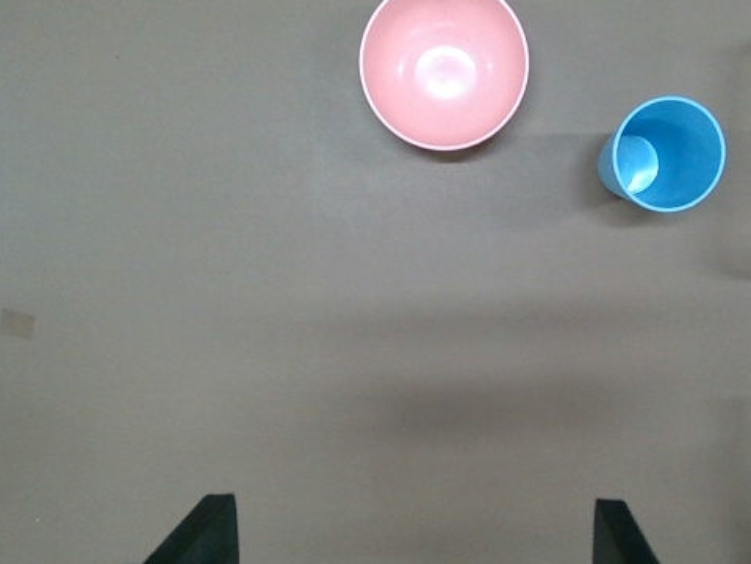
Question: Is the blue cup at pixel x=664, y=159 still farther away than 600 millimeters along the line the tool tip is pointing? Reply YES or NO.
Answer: NO

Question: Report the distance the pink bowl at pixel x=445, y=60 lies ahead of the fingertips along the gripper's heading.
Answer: It's 382 millimeters.

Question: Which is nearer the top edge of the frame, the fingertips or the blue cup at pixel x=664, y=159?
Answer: The blue cup at pixel x=664, y=159 is nearer the top of the frame than the fingertips.

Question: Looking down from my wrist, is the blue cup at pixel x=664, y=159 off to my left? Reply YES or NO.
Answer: NO

